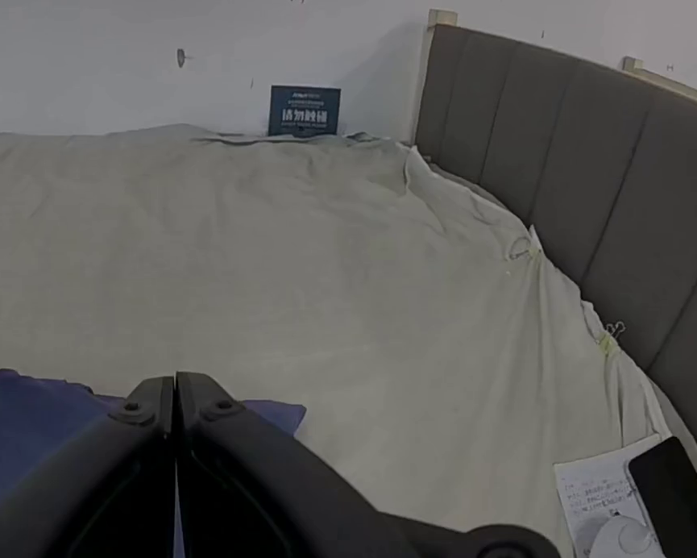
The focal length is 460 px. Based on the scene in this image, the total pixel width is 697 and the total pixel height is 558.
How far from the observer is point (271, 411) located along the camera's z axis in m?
0.392

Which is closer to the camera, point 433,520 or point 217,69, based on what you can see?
point 433,520

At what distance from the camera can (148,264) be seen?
0.527m

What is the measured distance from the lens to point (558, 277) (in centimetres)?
60.8

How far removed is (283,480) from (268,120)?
1.103m

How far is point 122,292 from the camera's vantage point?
476 mm

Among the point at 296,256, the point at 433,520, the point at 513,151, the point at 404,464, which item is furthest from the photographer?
the point at 513,151

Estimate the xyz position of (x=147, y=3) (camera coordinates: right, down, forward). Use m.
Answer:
(-0.420, -0.614, 0.819)

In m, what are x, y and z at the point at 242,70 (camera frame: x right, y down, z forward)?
(-0.234, -0.490, 0.984)

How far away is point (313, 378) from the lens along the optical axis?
44.3cm

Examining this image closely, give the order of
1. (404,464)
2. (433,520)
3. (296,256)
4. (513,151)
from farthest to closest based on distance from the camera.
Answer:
(513,151), (296,256), (404,464), (433,520)

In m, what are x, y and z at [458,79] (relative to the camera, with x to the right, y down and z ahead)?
(0.248, -0.389, 0.890)

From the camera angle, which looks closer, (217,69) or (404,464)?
(404,464)

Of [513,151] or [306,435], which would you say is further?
[513,151]

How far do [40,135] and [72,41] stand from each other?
25.8 centimetres

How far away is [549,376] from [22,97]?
1.178 metres

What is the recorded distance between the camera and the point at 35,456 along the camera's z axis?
289mm

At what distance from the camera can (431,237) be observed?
68.8 centimetres

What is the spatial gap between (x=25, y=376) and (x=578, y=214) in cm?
68.7

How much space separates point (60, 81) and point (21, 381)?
2.815 ft

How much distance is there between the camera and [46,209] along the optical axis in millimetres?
575

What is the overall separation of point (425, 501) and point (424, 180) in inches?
24.23

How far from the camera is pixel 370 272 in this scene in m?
0.597
